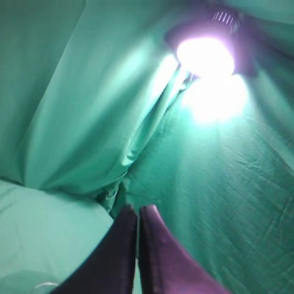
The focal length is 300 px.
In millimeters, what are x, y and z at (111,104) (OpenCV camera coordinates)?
(-108, -128, 897)

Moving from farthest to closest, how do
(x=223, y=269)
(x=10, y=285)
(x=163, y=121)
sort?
1. (x=163, y=121)
2. (x=223, y=269)
3. (x=10, y=285)

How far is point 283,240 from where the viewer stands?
63.7cm

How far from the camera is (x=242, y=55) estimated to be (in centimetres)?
88.5

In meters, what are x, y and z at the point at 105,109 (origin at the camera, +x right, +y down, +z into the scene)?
(-0.125, -0.114, 0.897)

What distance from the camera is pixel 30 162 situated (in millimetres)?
884

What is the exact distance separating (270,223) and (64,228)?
514mm

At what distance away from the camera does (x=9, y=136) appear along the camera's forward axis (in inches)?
33.03

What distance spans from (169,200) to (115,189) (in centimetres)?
24.5

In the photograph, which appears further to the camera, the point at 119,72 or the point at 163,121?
the point at 163,121

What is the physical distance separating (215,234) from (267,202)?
14.9cm

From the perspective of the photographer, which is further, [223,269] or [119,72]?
[119,72]

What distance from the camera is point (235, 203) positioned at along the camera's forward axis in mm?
731

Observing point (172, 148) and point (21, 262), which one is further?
point (172, 148)

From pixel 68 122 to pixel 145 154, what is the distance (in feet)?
0.97

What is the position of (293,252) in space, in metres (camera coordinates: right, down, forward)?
(0.292, 0.210, 0.620)

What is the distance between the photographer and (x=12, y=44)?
72.4 centimetres

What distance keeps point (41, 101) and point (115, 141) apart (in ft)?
0.86

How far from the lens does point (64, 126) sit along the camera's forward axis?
874 mm

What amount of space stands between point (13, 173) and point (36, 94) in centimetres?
26.1

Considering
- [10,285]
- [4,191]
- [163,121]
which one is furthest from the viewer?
[163,121]

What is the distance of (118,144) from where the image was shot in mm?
968

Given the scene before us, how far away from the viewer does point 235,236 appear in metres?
0.71
